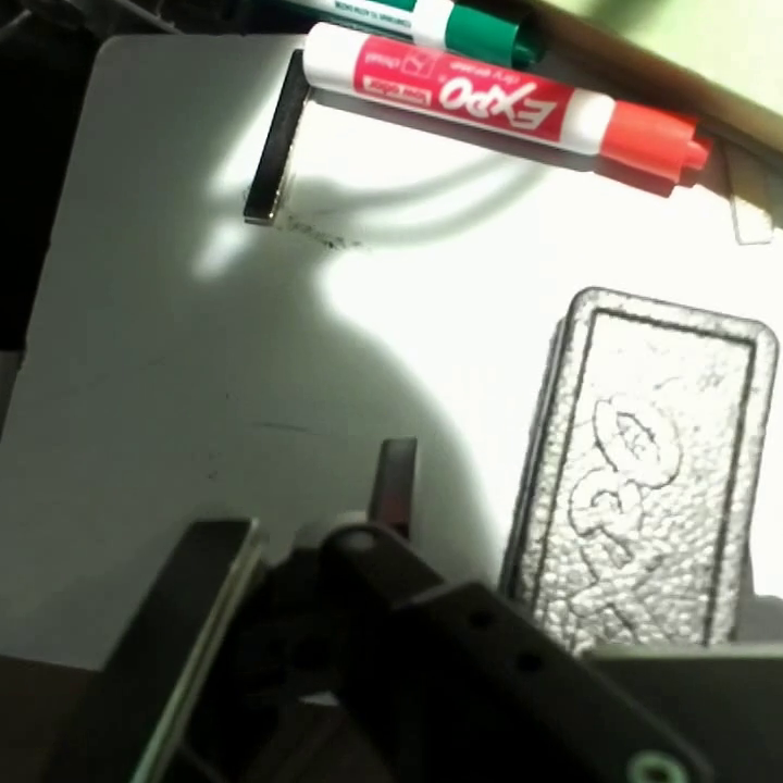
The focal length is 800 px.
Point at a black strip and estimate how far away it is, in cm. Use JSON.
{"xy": [276, 140], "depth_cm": 23.5}
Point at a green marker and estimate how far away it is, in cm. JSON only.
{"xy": [482, 33], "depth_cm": 21.9}
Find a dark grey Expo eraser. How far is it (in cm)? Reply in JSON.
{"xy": [656, 468], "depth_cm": 20.5}
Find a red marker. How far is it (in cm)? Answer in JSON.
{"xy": [482, 91], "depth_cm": 21.8}
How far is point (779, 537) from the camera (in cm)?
20.1
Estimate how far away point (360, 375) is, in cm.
22.4
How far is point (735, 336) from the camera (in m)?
0.206
